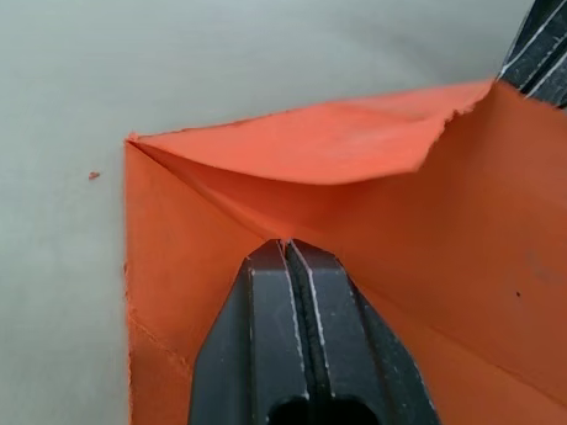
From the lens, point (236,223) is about 108 mm away.
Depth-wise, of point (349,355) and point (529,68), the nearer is point (349,355).
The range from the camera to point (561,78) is 130 mm.
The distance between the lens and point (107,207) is 111 mm.
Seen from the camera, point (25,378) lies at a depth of 85 mm.
